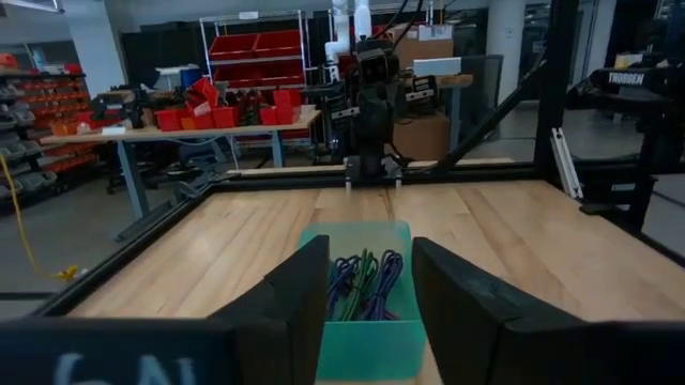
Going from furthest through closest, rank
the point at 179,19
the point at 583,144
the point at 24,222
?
the point at 179,19, the point at 583,144, the point at 24,222

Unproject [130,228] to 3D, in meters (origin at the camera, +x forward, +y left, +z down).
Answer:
(2.725, 1.703, 0.258)

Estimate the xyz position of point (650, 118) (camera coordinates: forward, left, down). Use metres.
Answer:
(0.705, -0.627, -0.160)

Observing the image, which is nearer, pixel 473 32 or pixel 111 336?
pixel 111 336

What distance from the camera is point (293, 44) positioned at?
3.958 metres

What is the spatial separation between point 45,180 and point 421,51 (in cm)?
392.0

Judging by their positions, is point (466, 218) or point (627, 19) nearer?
point (466, 218)

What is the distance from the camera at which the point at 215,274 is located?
45.8 centimetres

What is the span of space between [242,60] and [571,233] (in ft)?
13.533

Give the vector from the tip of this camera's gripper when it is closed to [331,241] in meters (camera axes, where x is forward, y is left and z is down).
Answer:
(0.335, 0.028, 0.039)

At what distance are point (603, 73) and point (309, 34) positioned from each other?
384.8 cm

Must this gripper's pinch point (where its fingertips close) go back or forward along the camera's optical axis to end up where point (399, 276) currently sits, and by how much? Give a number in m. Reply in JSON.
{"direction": "forward", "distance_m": 0.296}

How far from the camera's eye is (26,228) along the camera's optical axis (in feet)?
9.601

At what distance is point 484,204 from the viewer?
0.623 meters

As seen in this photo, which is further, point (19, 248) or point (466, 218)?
point (19, 248)

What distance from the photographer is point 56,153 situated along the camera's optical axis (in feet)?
12.481

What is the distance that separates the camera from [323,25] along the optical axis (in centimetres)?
402.1

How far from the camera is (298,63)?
400.6 cm

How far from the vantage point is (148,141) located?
361.0 centimetres

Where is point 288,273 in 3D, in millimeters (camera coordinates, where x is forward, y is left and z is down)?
(78, 13, 17)

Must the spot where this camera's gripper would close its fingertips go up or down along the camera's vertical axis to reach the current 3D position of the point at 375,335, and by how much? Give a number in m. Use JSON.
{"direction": "down", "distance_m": 0.087}

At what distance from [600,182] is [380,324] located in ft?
2.273

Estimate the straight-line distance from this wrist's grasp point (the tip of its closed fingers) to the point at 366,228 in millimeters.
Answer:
327

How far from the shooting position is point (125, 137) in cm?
224.6

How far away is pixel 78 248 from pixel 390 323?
301.9 cm

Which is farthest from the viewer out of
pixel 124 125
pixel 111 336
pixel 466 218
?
pixel 124 125

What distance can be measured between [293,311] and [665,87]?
888 millimetres
